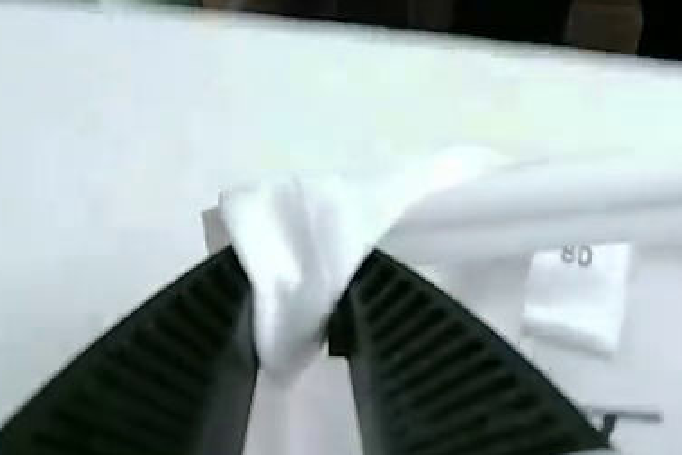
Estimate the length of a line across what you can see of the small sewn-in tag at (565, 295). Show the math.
True size ≈ 4.2 cm
Edges: (526, 292), (625, 301)
Size in pixels = √((625 - 526)² + (301 - 292)²) = 99 px
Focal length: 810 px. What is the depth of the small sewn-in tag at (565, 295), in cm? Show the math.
Depth = focal length · true size / size in pixels = 810 · 4.2 / 99 = 34.4 cm
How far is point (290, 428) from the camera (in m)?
0.318
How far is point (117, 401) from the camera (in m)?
0.090
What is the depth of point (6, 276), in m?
0.393
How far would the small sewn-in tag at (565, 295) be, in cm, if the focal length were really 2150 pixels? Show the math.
Depth = focal length · true size / size in pixels = 2150 · 4.2 / 99 = 91.2 cm
